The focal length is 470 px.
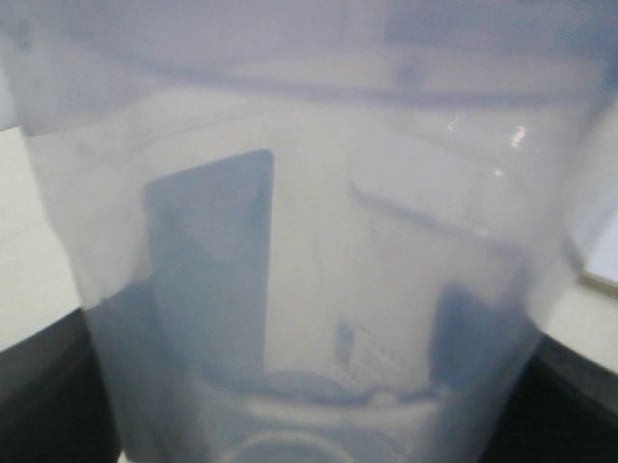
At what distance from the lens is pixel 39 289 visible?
0.747 feet

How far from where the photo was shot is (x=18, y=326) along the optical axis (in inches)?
8.19

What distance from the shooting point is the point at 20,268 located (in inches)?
9.45

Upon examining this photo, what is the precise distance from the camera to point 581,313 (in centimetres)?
22.8

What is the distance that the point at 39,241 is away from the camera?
0.26m

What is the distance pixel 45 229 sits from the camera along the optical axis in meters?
0.27

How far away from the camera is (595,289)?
0.24 meters

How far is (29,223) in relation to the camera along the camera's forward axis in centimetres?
27.3
